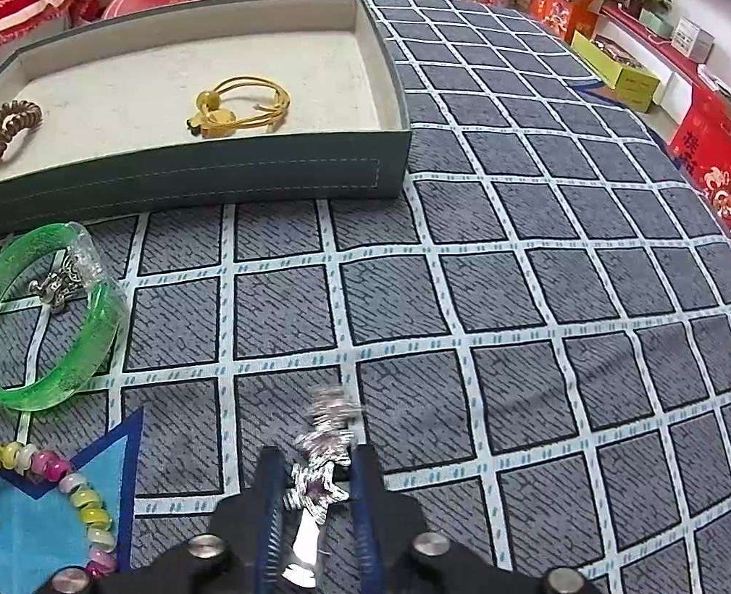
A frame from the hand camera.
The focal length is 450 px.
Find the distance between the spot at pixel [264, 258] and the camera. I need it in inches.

The spot at pixel [264, 258] sits about 6.6in away.

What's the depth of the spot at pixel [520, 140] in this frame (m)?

Approximately 0.232m.

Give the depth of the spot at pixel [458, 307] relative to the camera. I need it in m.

Looks like 0.163m.

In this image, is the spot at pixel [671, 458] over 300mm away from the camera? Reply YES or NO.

NO

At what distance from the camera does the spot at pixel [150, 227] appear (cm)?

I'd say 17.6cm.

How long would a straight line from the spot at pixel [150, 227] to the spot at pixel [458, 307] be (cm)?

Approximately 13.2cm.

